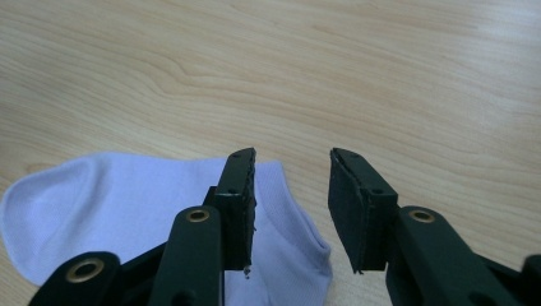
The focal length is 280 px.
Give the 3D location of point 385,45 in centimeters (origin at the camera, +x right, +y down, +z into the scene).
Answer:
(10.3, -9.5, 24.4)

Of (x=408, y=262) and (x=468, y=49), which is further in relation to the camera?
(x=468, y=49)

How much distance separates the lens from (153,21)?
0.276 m

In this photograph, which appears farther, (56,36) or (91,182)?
(56,36)

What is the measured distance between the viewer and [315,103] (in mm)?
206

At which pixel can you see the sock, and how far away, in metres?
(129, 205), 0.160 metres

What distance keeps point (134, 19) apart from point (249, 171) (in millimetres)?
271

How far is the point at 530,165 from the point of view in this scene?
0.171 metres

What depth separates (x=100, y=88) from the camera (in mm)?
222

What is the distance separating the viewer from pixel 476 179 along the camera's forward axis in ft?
0.547

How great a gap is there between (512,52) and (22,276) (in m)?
0.375

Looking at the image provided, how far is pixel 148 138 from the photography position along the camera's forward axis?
0.627 ft

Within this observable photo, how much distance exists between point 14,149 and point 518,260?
310mm

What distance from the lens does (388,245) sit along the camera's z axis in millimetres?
75

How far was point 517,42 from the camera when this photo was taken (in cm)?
24.2

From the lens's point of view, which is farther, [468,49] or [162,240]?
[468,49]

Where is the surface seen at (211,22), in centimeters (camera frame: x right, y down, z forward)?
(-5.8, -12.8, 27.1)

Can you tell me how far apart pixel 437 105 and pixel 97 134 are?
0.804 ft
